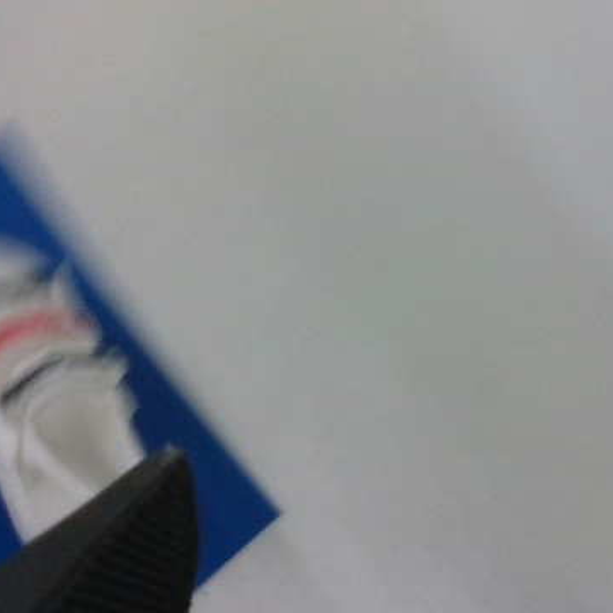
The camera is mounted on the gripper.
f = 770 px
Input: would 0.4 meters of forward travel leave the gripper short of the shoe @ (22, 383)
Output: nope
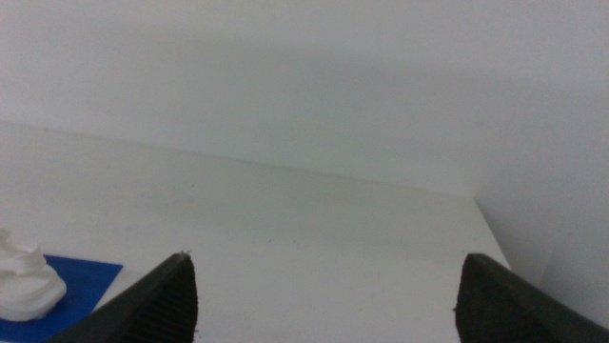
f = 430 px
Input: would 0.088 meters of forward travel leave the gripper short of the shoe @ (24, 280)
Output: yep
